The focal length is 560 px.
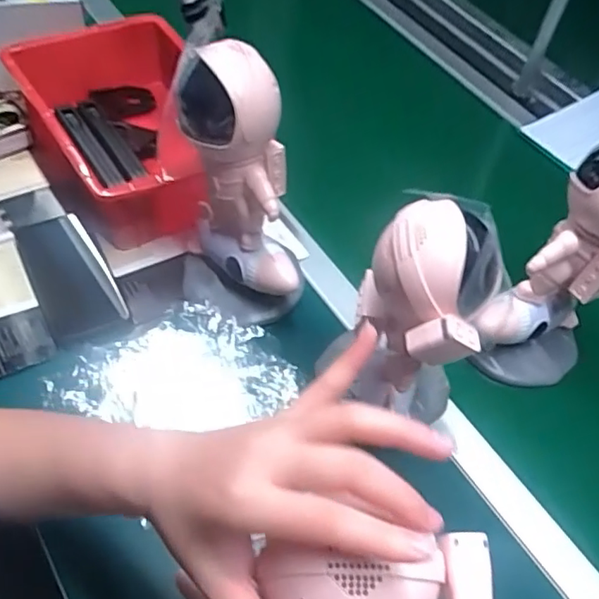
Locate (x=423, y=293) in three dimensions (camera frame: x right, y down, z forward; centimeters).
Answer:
(7.8, 0.1, 36.0)

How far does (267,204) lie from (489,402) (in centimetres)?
48.2

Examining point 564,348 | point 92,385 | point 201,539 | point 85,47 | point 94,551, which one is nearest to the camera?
point 201,539

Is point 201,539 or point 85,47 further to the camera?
point 85,47

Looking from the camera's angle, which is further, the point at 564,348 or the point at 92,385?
the point at 564,348

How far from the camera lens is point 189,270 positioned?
610 mm

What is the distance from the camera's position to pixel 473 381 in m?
0.805

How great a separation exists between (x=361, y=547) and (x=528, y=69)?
0.901 meters

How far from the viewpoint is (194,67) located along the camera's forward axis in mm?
461

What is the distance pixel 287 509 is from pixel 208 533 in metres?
0.042

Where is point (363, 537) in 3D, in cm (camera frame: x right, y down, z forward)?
(2.4, 9.2, 19.9)

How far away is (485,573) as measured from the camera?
0.780 ft

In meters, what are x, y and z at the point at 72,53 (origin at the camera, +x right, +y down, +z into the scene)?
(-0.269, -0.276, 0.735)

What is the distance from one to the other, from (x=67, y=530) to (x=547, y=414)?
645mm

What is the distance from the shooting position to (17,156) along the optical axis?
0.690 metres

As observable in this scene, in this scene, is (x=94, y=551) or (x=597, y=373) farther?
(x=597, y=373)

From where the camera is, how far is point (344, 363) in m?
0.257

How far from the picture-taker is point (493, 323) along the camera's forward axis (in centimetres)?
54.0

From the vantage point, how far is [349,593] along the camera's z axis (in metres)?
0.213

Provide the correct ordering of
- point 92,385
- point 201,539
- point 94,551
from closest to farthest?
point 201,539
point 94,551
point 92,385

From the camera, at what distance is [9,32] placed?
2.369ft

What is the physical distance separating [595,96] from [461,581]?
828 mm

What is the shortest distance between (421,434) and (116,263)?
0.469 metres
